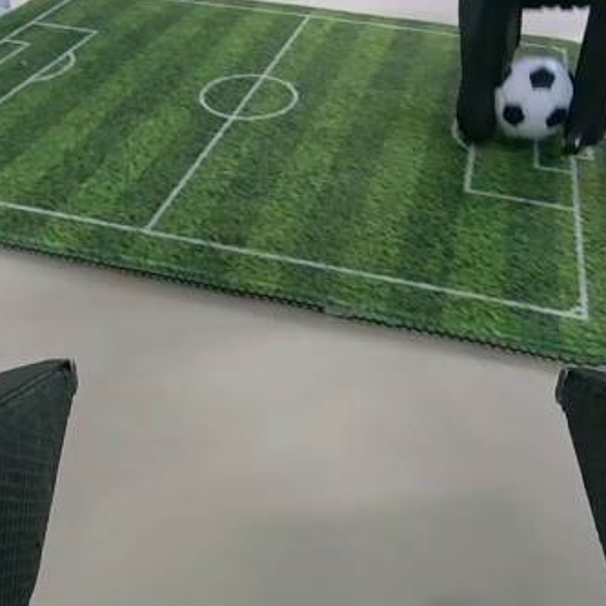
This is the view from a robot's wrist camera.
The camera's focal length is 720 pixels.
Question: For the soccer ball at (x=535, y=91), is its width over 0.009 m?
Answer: yes

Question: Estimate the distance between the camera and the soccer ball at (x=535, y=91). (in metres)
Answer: 0.211 m

